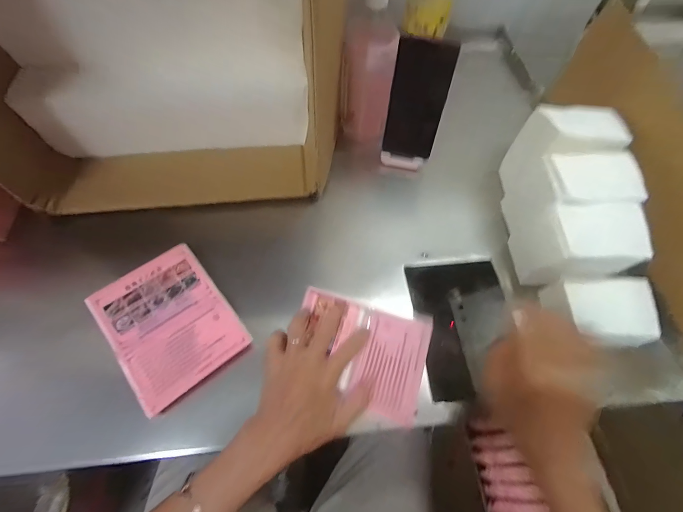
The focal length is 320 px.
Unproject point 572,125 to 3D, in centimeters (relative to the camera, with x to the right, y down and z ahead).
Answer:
(28.9, -16.3, 40.0)

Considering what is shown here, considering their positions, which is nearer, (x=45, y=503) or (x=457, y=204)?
(x=457, y=204)

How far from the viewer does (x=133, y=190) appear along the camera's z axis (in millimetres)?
490

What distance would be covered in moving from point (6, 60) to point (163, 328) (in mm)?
394

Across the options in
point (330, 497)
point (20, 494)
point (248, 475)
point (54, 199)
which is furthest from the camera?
point (20, 494)

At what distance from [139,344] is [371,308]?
0.27m

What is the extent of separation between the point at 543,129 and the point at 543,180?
0.07 meters

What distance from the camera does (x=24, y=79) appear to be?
1.413 ft

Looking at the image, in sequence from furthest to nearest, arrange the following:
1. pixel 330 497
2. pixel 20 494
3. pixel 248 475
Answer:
pixel 20 494
pixel 330 497
pixel 248 475

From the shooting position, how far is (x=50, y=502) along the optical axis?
0.75 meters

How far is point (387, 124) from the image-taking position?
1.582 ft

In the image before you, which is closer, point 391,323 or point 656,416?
point 391,323

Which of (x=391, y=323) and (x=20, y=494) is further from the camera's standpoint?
(x=20, y=494)

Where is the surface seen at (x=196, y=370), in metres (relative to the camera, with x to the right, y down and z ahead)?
(-0.160, 0.126, 0.351)

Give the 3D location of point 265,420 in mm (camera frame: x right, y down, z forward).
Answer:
(-74, 161, 312)

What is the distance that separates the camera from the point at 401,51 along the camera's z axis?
41.5 centimetres

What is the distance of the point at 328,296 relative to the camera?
408mm

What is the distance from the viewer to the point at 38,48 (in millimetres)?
444

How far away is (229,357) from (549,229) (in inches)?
15.59

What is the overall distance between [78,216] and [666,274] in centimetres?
77.6

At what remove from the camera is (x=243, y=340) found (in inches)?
14.36

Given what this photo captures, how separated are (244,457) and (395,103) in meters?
0.47

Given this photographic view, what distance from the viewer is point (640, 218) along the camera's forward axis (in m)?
0.36
